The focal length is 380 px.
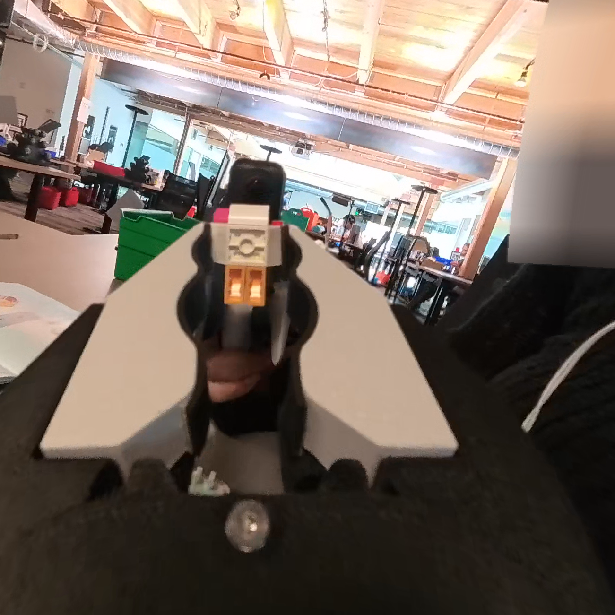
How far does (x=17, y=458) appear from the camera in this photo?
58 mm

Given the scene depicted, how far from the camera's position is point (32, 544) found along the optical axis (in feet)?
0.16

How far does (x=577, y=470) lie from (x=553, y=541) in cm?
15.8

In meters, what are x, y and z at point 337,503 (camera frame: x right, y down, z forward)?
(0.003, 0.026, 0.057)

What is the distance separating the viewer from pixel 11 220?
0.65 metres

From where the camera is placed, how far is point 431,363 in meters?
0.09

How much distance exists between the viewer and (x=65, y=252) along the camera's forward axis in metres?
0.57

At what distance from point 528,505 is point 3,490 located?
0.08 meters

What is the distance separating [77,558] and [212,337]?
0.679 feet

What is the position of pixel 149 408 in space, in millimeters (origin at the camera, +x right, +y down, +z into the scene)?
(-29, 18, 68)

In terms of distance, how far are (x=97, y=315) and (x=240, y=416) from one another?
0.23 metres

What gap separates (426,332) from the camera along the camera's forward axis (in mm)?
93

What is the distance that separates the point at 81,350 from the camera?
0.08m

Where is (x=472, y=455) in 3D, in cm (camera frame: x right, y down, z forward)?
(2.6, 2.3, 7.0)

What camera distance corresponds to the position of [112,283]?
506 mm

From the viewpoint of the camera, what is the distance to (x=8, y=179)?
4.18m
